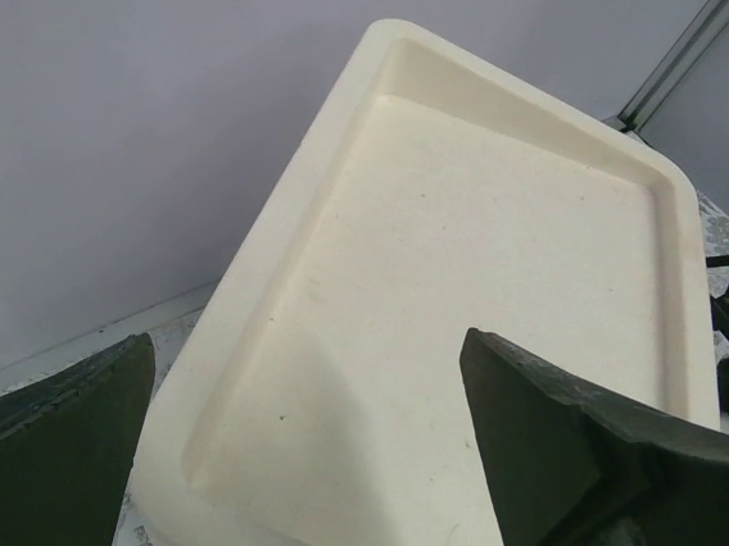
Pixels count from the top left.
Q1. What's the depth to point [321, 192] in meters? No need to be exact. Just the number.
A1. 0.23

Q2. How far does point [375, 355] sit from point [321, 192] in meters? No need to be exact. Just the number.
A2. 0.07

Q3. Is point [375, 355] nearer the camera than point [130, 503], or is it the reverse?
A3. point [375, 355]

Q4. Is point [402, 515] in excess of 0.1 m from the lens? Answer yes or no.
A4. yes

Q5. How much extra distance from the camera does point [392, 62] have compared with point [493, 351] in meters? No need to be exact. Just the number.
A5. 0.17

Q6. Q: distance between point [493, 351] and point [402, 515] in meters? No need to be exact. Just the number.
A6. 0.09

Q7. the depth at point [485, 426] in meters? No need to be exact. Just the number.
A7. 0.13

